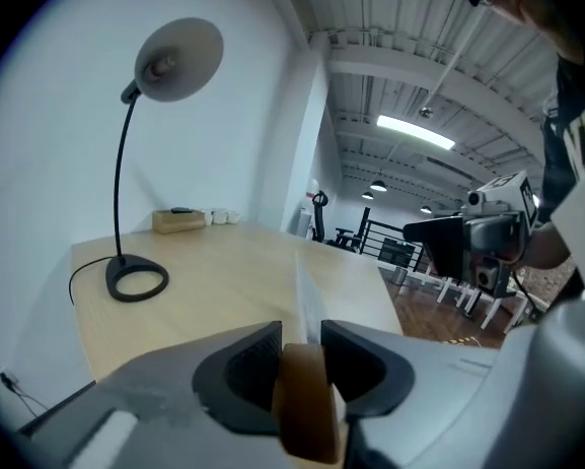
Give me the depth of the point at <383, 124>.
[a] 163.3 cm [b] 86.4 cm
a
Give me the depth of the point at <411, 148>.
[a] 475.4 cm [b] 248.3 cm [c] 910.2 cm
b
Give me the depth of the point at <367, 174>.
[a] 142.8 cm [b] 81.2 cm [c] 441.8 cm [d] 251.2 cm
c
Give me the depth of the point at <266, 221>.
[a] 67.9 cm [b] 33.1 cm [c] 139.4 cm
c
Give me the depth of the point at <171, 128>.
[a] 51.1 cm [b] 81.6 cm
a
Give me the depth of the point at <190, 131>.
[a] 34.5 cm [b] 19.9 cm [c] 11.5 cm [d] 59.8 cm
d
